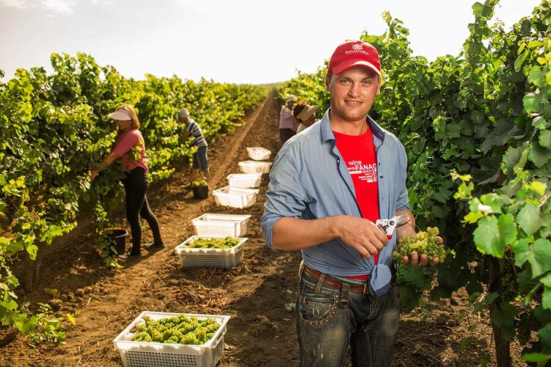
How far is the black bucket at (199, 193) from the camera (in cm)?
1080.5
